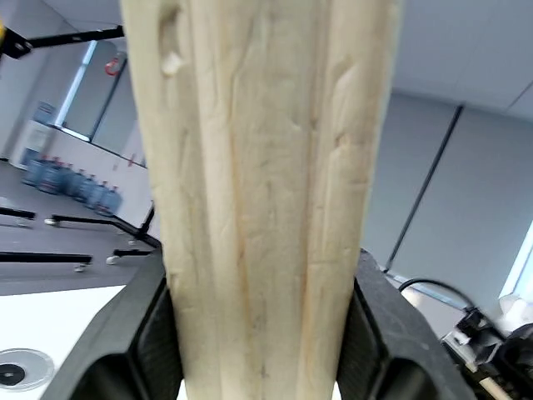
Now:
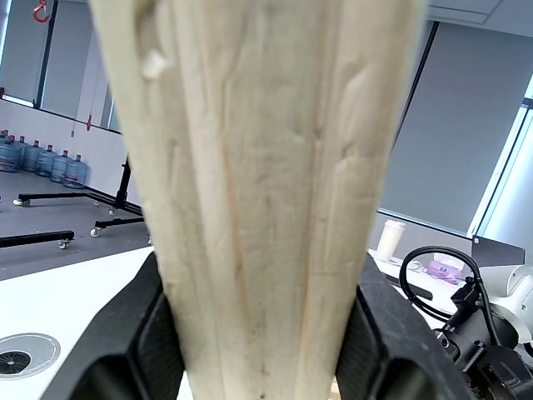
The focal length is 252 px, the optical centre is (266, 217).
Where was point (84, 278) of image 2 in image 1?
[90, 304]
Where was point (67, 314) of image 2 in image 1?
[67, 337]
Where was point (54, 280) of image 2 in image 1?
[63, 301]
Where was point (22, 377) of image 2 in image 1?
[15, 390]
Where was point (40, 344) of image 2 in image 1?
[36, 361]
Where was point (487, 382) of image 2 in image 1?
out of view
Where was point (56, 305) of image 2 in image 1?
[59, 326]
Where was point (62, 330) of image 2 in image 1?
[58, 351]
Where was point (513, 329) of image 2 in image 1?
out of view
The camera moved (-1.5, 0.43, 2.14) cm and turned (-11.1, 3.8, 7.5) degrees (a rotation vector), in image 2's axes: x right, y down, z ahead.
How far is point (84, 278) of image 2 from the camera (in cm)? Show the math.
Match in image 1: (90, 304)
Lens distortion: small
With the camera's turn undone = (90, 304) rotated by (11.1, -3.8, -7.5) degrees = (85, 278)
Shift in x = 85 − 84 = 1 px, too small to triangulate
Depth by eye ≈ 36.5 cm
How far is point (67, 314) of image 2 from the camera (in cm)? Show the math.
Match in image 1: (67, 337)
Lens distortion: small
With the camera's turn undone = (67, 337) rotated by (11.1, -3.8, -7.5) degrees = (70, 311)
Shift in x = 70 − 67 = 3 px, too small to triangulate
Depth by eye ≈ 29.0 cm
